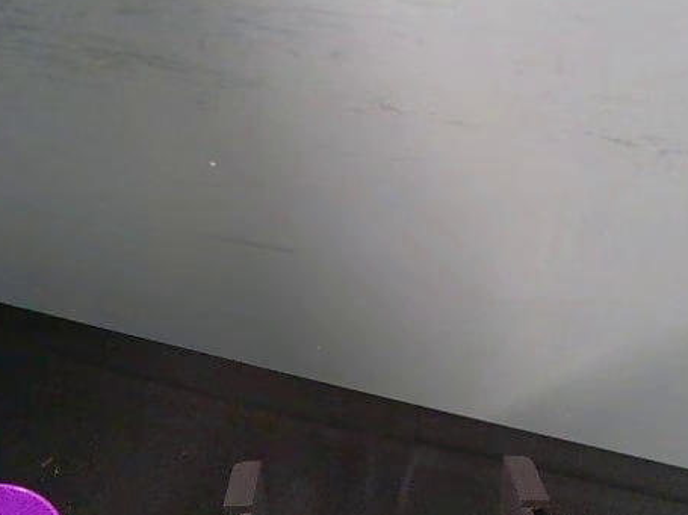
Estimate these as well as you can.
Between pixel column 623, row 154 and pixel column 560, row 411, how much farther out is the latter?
132 mm.
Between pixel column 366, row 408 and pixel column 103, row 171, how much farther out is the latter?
344 mm.
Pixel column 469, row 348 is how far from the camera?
708 mm.
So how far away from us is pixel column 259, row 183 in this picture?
684 mm.
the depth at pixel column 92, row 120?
701 mm.
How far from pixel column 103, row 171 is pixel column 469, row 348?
492 mm.
